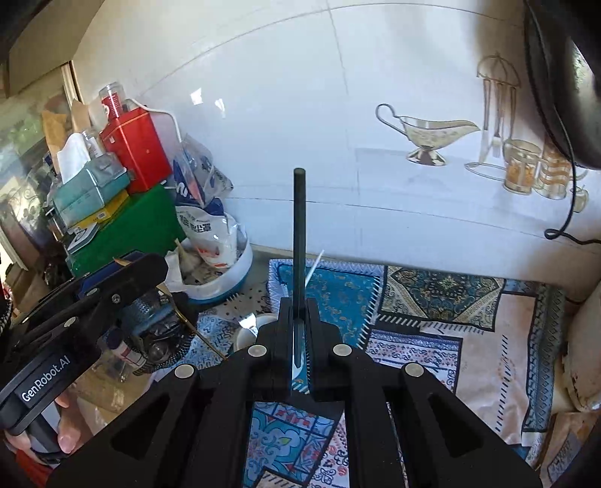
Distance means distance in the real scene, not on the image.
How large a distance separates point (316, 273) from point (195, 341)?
0.952 feet

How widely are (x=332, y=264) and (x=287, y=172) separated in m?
0.185

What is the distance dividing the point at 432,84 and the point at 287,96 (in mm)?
189

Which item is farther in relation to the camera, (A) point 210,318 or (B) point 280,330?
(A) point 210,318

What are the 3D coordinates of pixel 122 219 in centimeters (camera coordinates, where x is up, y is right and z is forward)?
(5.8, -34.9, 37.5)

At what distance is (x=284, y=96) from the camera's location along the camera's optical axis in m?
0.269

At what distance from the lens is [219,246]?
1.278 feet

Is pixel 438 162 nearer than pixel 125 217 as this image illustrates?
Yes

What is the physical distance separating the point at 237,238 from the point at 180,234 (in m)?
0.173

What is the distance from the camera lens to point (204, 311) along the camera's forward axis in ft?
1.336

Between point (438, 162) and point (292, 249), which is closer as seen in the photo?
point (438, 162)

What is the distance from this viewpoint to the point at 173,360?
1.193 feet

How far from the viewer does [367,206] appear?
33.9 cm

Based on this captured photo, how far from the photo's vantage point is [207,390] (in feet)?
0.199

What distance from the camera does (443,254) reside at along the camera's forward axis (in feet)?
1.074

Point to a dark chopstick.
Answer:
(299, 233)

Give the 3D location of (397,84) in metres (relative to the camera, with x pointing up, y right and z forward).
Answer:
(0.189, 0.120, 0.198)

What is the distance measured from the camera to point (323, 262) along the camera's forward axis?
436 mm
